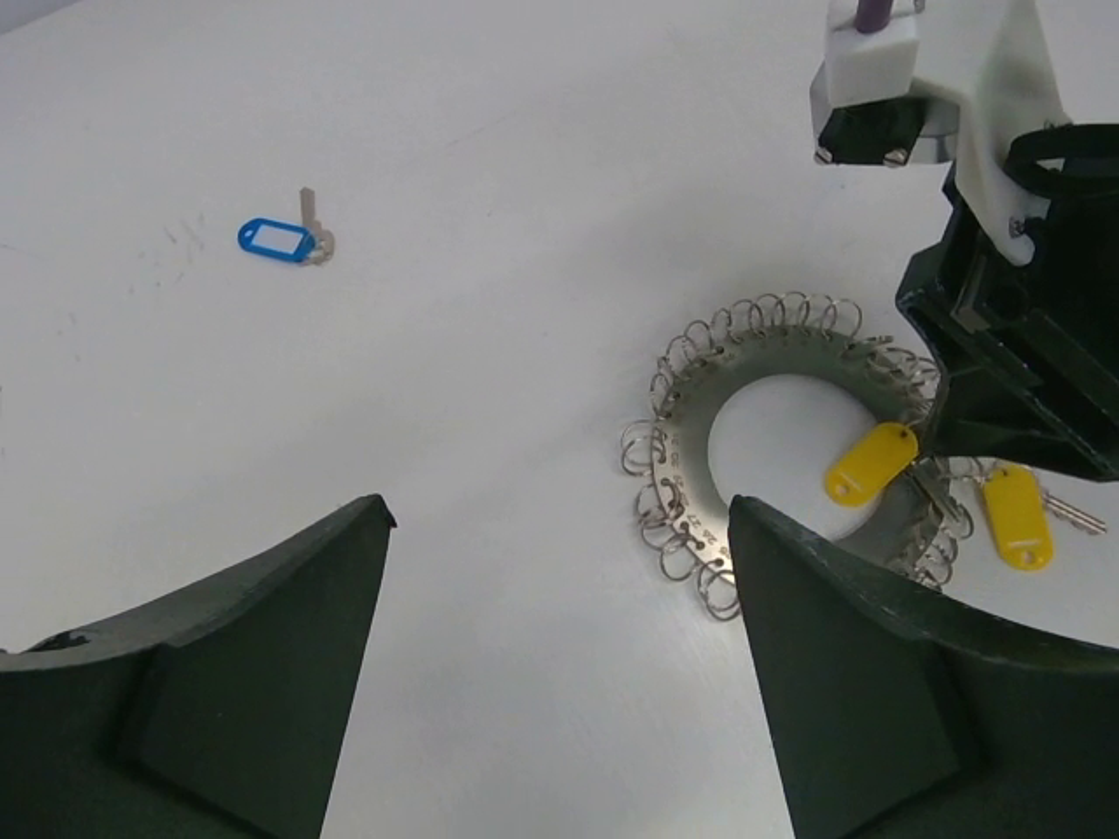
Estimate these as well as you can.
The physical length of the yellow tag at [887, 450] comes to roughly 2.0 inches.
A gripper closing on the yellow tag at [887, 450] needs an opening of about 0.9 inches.
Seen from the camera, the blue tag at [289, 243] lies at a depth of 15.2 inches.
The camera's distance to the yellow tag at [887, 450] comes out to 12.6 inches.
